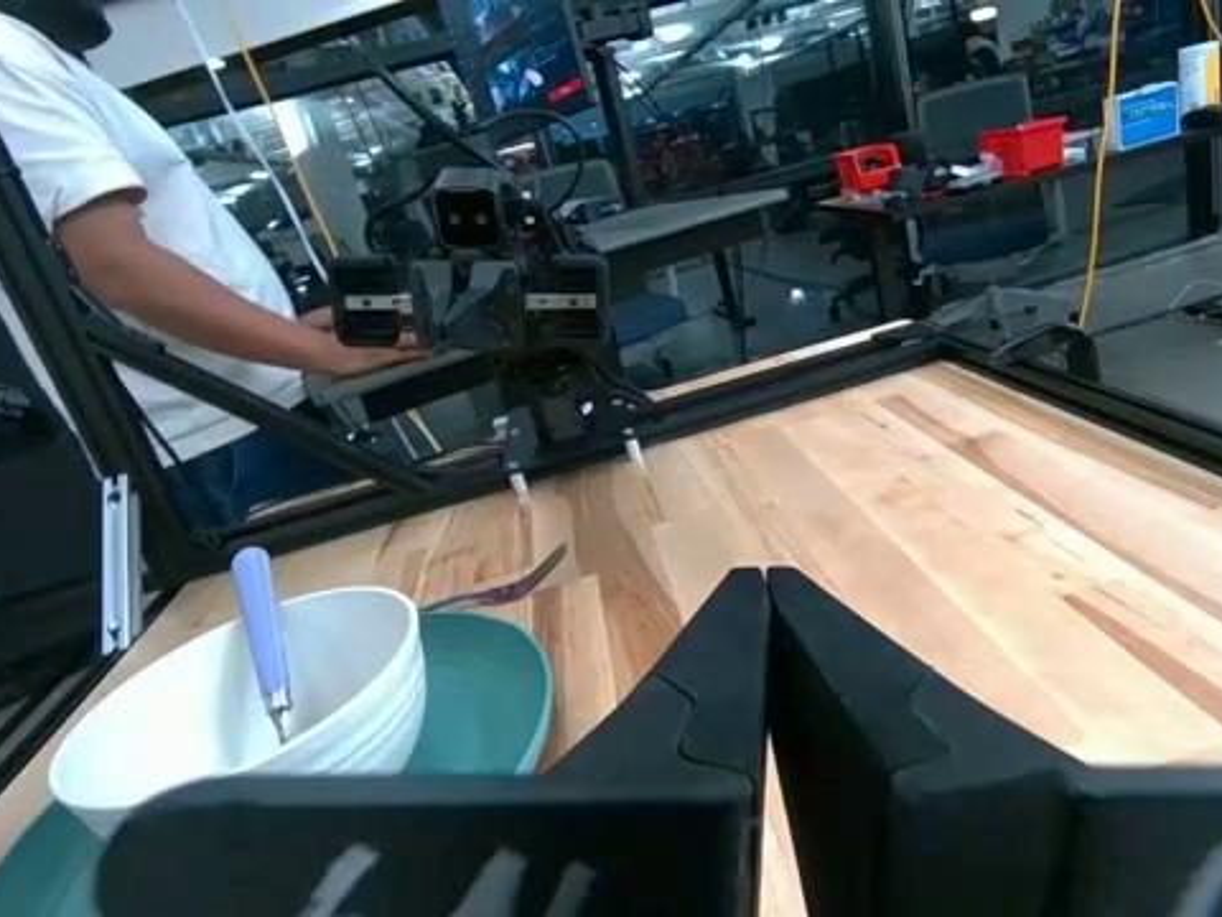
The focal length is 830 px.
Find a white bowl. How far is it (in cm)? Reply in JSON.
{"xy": [176, 729], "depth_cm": 38.5}
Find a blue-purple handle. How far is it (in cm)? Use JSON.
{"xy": [266, 666], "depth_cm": 38.0}
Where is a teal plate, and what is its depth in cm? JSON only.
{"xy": [487, 714], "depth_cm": 40.6}
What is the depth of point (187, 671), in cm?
39.6
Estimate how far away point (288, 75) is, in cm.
340.5
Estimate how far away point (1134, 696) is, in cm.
33.3
